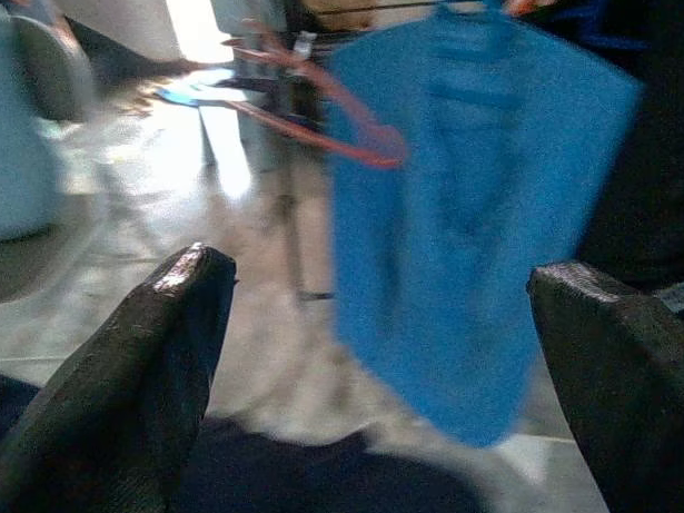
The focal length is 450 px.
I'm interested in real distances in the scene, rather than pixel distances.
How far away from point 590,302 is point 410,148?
0.47 m

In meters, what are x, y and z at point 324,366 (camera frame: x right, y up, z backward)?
(-0.038, -0.243, -0.996)

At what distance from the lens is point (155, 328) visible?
66mm

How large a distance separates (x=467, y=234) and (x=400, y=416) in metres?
0.49

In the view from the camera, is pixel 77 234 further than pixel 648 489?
Yes

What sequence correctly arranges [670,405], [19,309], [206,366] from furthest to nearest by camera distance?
[19,309]
[206,366]
[670,405]

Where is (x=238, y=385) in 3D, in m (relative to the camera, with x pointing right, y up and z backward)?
(-0.222, -0.278, -0.973)

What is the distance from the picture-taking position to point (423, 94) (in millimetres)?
480

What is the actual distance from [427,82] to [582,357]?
439 mm

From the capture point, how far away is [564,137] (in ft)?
1.34

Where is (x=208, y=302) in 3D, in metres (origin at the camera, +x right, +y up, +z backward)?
(-0.025, -0.009, -0.084)

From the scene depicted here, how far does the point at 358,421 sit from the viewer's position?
0.89 m

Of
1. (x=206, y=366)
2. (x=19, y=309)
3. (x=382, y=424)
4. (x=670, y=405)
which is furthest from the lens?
(x=382, y=424)

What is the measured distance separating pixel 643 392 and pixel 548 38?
41.0 cm

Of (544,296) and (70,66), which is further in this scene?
(70,66)

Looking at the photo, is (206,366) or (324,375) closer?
(206,366)

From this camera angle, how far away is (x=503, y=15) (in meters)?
0.40

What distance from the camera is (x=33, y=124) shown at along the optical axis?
777 mm

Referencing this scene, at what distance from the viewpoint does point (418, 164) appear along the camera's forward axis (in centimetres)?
52.8

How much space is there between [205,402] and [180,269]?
25 millimetres

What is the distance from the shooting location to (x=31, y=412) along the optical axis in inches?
2.22

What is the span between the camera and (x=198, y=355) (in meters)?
0.08
